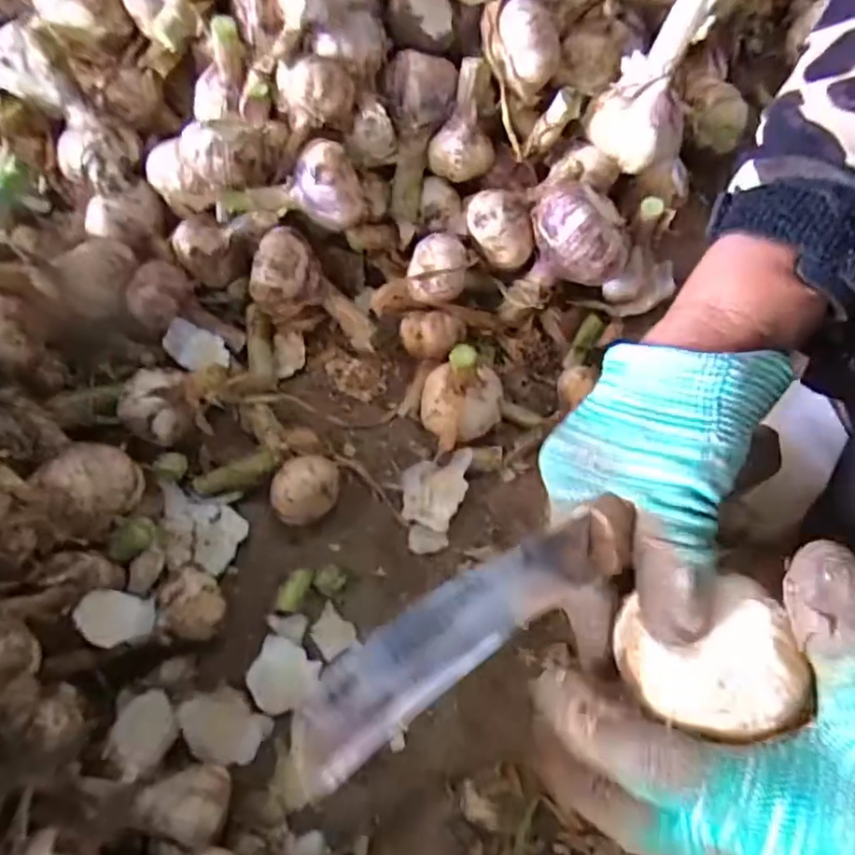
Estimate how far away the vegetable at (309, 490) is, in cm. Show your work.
Edge pixels: (304, 455), (304, 526)
True size ≈ 4.5 cm
Apparent size = 526 - 455 = 71 px
Focal length ≈ 620 px
Depth = focal length × true size / apparent size = 620 × 4.5 / 71 = 39.3 cm
